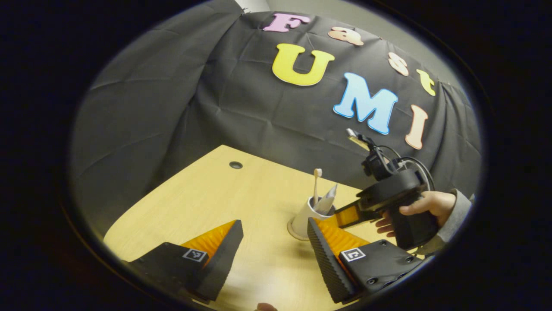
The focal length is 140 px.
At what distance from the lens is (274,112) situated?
79.4 cm

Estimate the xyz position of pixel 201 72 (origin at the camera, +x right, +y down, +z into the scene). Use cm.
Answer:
(-55.8, -73.3, 72.9)

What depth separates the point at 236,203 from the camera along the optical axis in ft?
1.298

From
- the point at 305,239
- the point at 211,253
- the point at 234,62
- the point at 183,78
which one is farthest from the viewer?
the point at 234,62

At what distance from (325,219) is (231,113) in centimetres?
82.9

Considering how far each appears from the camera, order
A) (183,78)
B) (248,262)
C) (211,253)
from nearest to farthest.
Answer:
(211,253)
(248,262)
(183,78)

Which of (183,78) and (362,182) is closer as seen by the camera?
(183,78)

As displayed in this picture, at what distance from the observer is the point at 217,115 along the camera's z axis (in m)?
0.825

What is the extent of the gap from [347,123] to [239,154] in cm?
68.3

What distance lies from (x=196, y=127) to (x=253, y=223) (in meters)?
0.870

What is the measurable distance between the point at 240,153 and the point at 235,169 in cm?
20.1

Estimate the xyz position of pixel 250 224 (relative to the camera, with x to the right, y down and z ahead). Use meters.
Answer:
(-0.071, 0.205, 0.337)

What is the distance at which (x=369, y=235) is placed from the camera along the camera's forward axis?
1.197ft

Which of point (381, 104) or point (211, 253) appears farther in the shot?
point (381, 104)

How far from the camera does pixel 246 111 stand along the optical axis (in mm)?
806

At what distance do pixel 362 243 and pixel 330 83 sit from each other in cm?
91.8

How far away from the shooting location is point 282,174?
2.242 feet

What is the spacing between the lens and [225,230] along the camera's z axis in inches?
4.50

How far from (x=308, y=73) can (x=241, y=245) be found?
1.002 metres

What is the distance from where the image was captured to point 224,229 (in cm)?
11.7

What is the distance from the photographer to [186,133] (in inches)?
34.84

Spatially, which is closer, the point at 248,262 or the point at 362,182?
the point at 248,262

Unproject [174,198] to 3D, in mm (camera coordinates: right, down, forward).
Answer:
(-300, 132, 311)
